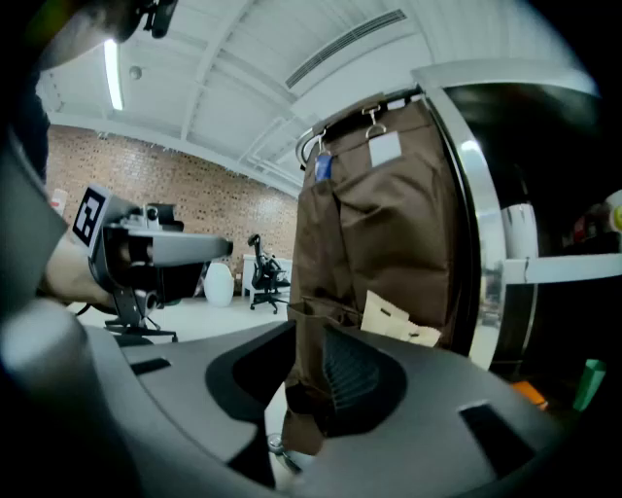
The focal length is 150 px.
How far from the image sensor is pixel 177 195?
174.3 centimetres

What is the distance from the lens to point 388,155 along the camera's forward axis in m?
0.119

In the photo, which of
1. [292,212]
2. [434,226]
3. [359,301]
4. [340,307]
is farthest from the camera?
[292,212]

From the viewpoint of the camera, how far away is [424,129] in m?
0.139

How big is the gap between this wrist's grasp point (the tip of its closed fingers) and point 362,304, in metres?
0.107

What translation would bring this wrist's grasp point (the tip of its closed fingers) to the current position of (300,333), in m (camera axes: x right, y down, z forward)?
(-0.011, 0.092, 0.124)

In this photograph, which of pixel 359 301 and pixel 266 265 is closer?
pixel 359 301

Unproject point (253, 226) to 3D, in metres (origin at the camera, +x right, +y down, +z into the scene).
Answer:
(-1.115, -0.418, 2.704)

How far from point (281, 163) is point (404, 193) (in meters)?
3.063

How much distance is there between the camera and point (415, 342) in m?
0.108

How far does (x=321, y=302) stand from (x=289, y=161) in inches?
117.01

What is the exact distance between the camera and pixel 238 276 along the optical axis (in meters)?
2.496

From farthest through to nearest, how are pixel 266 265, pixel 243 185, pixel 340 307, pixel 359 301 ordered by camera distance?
pixel 243 185, pixel 266 265, pixel 340 307, pixel 359 301

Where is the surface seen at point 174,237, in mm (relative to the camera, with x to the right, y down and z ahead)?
(-127, -9, 107)

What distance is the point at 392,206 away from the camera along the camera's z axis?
116 mm

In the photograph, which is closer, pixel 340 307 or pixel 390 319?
pixel 390 319

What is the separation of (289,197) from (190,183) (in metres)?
2.028

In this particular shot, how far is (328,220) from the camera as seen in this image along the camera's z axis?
7.08 inches

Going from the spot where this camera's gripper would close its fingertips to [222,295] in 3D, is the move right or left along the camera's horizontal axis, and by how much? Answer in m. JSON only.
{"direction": "left", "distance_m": 1.275}

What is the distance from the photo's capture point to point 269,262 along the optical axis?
2066 mm

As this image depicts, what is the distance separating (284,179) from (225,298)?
261.5 centimetres

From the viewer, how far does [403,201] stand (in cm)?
11.1

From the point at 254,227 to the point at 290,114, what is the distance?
1.978 m

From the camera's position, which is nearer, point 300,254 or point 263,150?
point 300,254

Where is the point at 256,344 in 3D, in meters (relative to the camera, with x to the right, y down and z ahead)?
(-0.027, 0.048, 0.062)

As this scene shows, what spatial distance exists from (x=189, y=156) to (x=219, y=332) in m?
2.656

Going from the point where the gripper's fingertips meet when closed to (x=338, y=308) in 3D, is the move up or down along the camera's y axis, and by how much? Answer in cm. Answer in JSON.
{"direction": "down", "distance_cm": 4.3}
